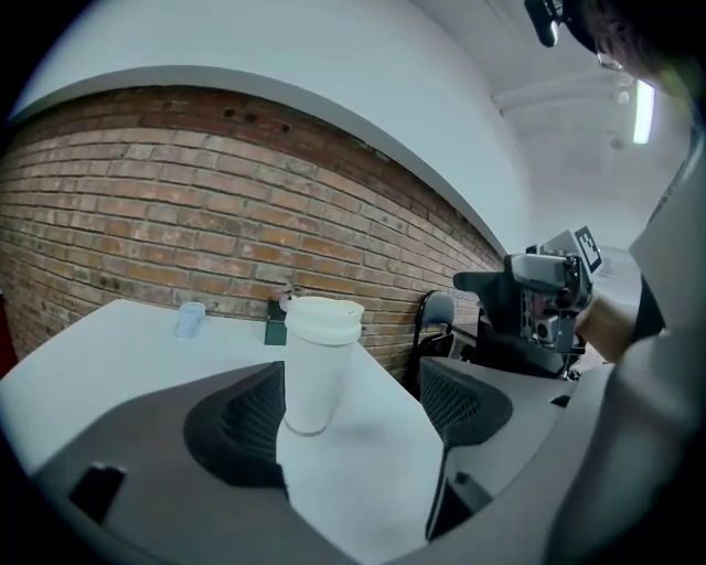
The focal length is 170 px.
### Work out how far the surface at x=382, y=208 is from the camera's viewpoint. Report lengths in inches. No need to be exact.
Around 24 in

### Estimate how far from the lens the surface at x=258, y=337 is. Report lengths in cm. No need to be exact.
Around 40 cm

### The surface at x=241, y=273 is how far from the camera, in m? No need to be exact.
Around 0.43 m

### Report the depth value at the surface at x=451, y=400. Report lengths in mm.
Around 57 mm

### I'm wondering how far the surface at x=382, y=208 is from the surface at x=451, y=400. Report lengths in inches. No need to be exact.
Around 26 in

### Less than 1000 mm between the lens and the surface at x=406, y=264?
Yes

